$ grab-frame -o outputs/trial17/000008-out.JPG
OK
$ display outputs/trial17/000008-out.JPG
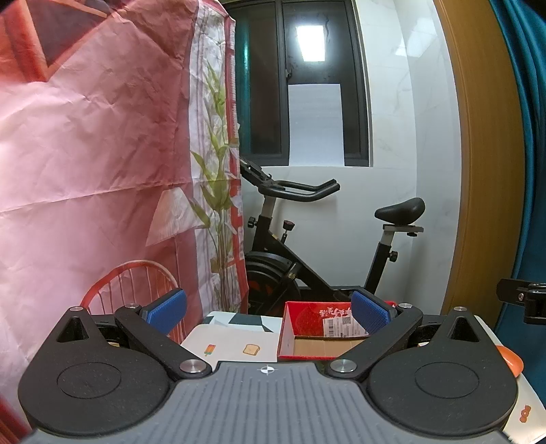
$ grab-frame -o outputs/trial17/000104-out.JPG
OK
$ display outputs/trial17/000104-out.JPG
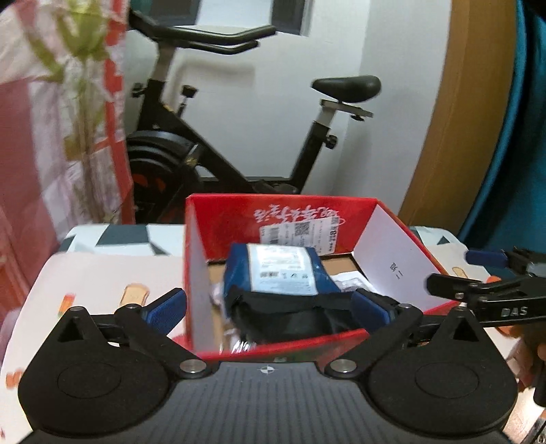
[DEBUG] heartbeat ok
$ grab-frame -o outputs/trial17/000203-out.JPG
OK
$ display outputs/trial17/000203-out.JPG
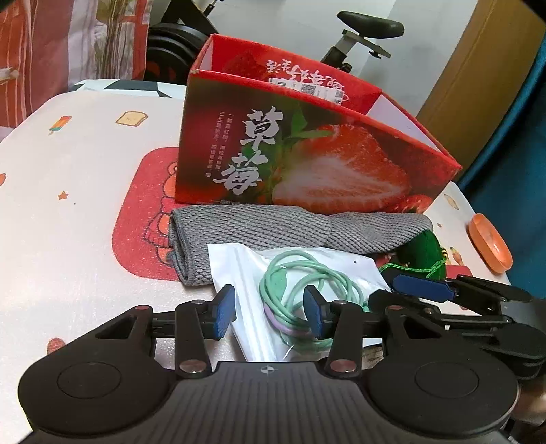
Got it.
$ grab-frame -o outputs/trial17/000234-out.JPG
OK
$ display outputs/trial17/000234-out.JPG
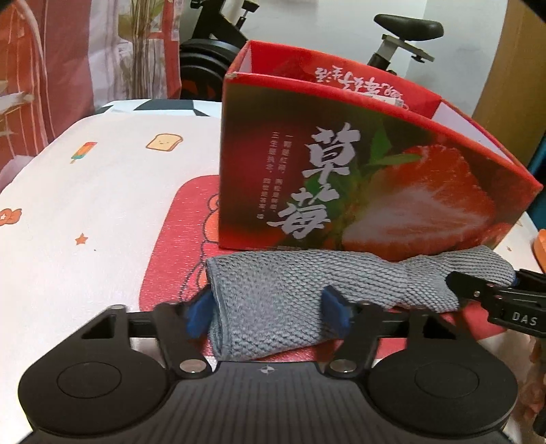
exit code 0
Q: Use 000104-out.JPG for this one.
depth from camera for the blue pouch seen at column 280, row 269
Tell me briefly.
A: The blue pouch seen at column 280, row 269 sits about 34.4cm away.
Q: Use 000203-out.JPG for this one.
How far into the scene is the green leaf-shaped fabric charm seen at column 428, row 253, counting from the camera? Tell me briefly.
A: I'd estimate 23.8cm.
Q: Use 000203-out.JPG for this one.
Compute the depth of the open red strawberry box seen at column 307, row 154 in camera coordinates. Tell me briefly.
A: 20.6cm.
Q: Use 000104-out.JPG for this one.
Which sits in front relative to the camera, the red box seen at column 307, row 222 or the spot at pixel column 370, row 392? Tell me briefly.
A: Pretty sure it's the spot at pixel column 370, row 392.
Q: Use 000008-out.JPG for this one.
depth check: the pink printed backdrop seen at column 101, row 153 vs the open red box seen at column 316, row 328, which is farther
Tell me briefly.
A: The open red box, I'd say.
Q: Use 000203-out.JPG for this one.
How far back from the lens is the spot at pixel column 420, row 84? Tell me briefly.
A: Looks like 63.9cm.
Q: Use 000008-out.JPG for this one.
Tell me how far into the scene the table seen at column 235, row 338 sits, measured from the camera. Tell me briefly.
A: It's roughly 69.5cm from the lens.
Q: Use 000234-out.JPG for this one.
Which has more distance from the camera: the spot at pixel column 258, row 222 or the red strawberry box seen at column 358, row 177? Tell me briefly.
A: I'd go with the spot at pixel column 258, row 222.
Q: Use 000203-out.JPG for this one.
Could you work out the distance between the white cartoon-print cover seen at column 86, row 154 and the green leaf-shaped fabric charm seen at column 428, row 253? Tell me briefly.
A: My estimate is 40.4cm.
